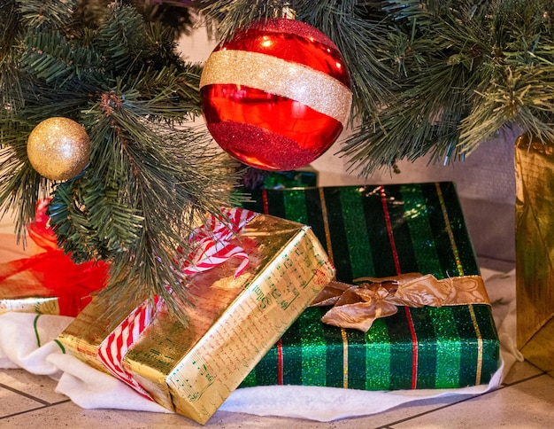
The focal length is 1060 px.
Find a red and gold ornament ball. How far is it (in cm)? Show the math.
Pixel: (276, 95)
Endpoints: (216, 141), (336, 47)
Size in pixels = √((336 − 216)² + (141 − 47)²) = 152 px
Physical size ≈ 14.7 cm
Distance from the camera = focal length × physical size ÷ size in pixels = 1060 × 14.7 ÷ 152 = 102.5 cm
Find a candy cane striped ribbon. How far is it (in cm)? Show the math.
Pixel: (192, 265)
Endpoints: (107, 368), (245, 210)
Size in pixels = √((245 − 107)² + (368 − 210)²) = 210 px
Physical size ≈ 24.2 cm
Distance from the camera = focal length × physical size ÷ size in pixels = 1060 × 24.2 ÷ 210 = 122.2 cm
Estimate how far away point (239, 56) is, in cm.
101.5
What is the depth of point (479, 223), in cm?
169.8
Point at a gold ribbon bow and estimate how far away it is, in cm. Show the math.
Pixel: (395, 296)
Endpoints: (311, 305), (483, 285)
Size in pixels = √((483 − 311)² + (305 − 285)²) = 173 px
Physical size ≈ 21.1 cm
Distance from the camera = focal length × physical size ÷ size in pixels = 1060 × 21.1 ÷ 173 = 129.3 cm
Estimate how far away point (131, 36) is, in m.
1.106
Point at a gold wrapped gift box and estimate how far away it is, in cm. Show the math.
Pixel: (216, 321)
Endpoints: (99, 369), (325, 254)
Size in pixels = √((325 − 99)² + (369 − 254)²) = 254 px
Physical size ≈ 28.9 cm
Distance from the camera = focal length × physical size ÷ size in pixels = 1060 × 28.9 ÷ 254 = 120.6 cm
